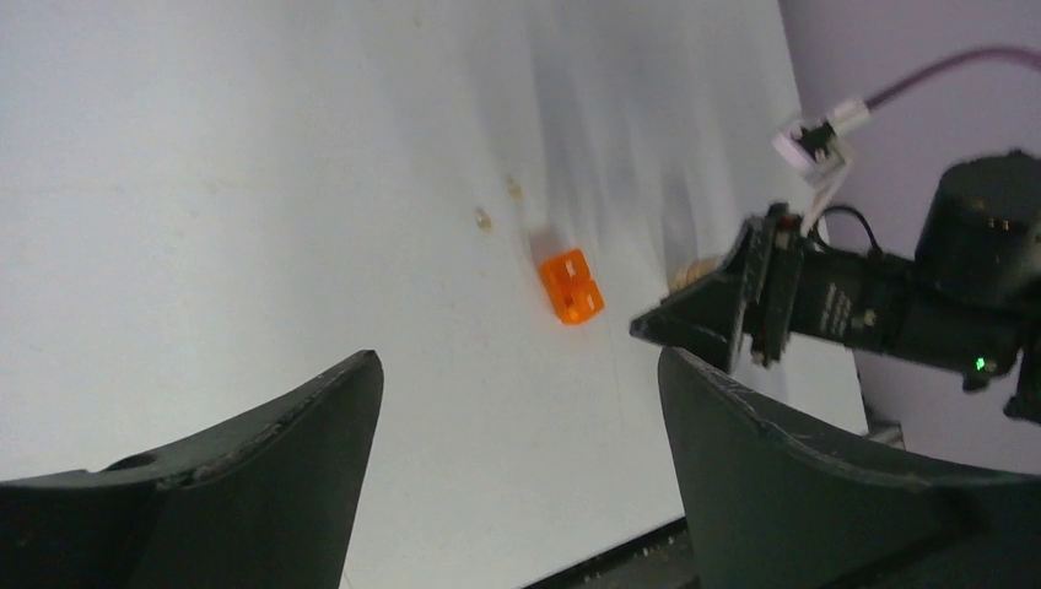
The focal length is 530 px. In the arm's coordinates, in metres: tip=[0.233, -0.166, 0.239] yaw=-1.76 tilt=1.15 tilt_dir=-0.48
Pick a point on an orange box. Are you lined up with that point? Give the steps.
Orange box: at (565, 275)
Going straight down, the gripper lands at: (328, 384)
Error right in the picture ≈ 0.179 m
Error up in the picture ≈ 0.090 m
Picture right, in the arm's axes = (cos(yaw), sin(yaw)) = (cos(-1.76), sin(-1.76)) = (-0.188, -0.982)
Picture up, in the arm's axes = (-sin(yaw), cos(yaw)) = (0.982, -0.188)
Move = error right × picture right + error up × picture up = 0.179 × (-0.188, -0.982) + 0.090 × (0.982, -0.188) = (0.055, -0.193) m
Target = tip + move = (0.233, -0.166) + (0.055, -0.193) = (0.288, -0.359) m
Distance to move = √(0.055² + (-0.193)²) = 0.201 m
Lined up (within 0.02 m)? 0.201 ≥ 0.02, so no
